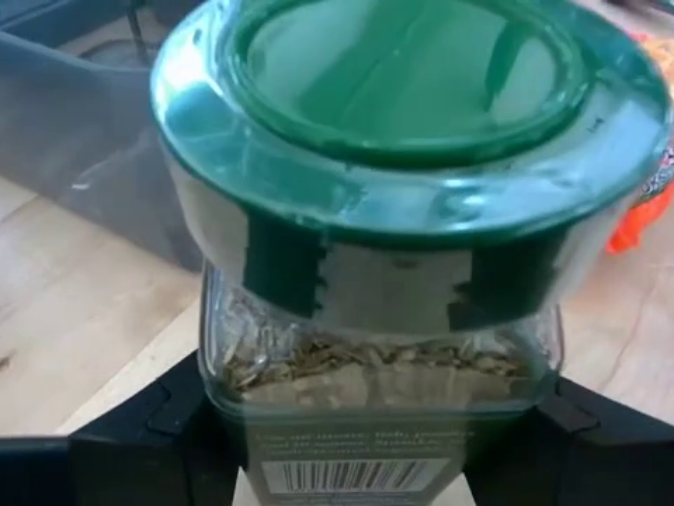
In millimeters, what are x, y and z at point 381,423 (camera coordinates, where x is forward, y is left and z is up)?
(64, -6, -24)

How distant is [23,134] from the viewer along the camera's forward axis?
0.464ft

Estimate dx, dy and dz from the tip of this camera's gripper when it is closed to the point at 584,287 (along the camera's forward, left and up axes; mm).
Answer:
(55, -85, 8)

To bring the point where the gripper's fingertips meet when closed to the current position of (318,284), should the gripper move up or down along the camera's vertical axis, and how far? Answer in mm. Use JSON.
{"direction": "up", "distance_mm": 17}

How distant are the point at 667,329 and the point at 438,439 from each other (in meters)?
0.12

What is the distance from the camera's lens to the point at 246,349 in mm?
60

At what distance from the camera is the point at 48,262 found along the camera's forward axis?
0.16 metres

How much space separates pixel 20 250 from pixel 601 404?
0.19 metres

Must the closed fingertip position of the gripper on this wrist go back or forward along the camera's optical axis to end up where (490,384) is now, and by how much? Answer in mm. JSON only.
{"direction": "back", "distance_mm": 47}

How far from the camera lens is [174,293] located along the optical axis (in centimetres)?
15.4

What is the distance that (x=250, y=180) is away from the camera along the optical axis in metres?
0.04

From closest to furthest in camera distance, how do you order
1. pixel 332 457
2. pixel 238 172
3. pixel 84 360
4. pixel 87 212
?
pixel 238 172 → pixel 332 457 → pixel 84 360 → pixel 87 212

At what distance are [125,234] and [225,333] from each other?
0.12 meters

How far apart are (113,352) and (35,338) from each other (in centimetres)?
2.8

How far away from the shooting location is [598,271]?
17.0 cm

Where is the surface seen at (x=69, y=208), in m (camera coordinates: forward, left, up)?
(0.171, 0.106, 0.018)

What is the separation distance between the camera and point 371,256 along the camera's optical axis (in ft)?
0.15

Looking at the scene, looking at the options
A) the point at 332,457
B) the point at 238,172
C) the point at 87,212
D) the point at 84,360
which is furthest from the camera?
the point at 87,212

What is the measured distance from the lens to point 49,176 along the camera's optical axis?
15.6 cm

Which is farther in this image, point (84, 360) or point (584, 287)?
point (584, 287)

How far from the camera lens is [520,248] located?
4.5 centimetres

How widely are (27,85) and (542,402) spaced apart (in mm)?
144

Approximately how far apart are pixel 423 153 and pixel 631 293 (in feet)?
0.50

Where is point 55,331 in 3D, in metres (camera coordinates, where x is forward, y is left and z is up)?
(0.142, 0.093, -0.026)

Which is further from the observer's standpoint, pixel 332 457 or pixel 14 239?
pixel 14 239

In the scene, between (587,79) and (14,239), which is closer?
(587,79)

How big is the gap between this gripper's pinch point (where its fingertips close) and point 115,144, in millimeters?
79
